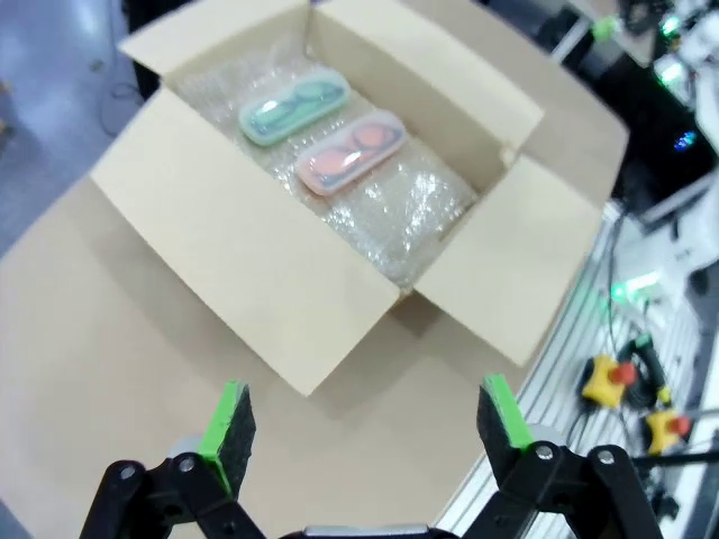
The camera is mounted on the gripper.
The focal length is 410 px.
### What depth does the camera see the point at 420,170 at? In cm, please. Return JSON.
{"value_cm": 53.7}

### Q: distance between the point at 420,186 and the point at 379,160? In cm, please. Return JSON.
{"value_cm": 6.6}

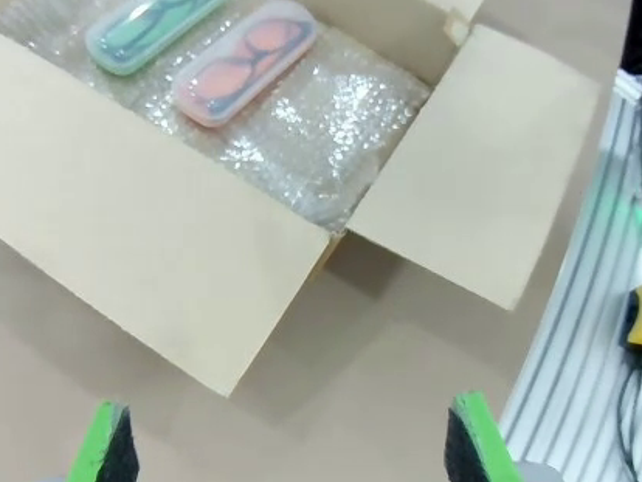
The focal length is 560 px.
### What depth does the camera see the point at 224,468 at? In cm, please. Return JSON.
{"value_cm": 40.2}

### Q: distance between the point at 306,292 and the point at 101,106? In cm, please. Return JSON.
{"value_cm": 22.0}

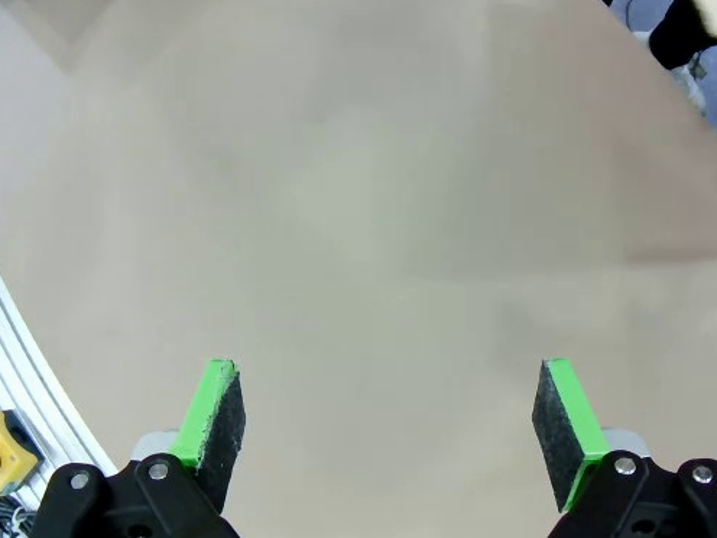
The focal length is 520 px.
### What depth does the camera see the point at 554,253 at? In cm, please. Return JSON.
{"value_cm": 38.9}

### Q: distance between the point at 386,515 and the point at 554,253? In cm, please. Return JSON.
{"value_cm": 24.5}

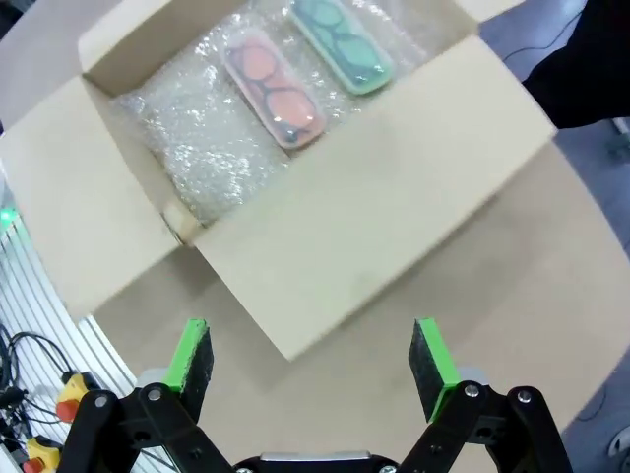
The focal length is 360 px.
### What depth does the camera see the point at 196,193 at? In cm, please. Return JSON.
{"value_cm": 38.2}

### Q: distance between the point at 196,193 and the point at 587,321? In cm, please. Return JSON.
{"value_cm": 51.6}

